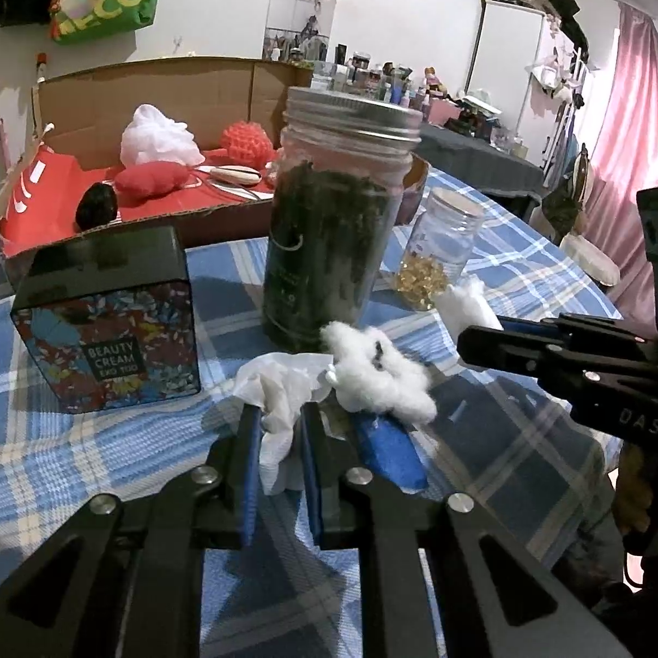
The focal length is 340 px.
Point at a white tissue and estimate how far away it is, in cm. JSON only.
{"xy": [277, 383], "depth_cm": 12.6}
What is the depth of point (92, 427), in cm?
12.4
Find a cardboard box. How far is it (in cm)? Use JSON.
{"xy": [89, 108], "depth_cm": 29.0}
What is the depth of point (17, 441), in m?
0.112
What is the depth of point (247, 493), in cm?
7.5
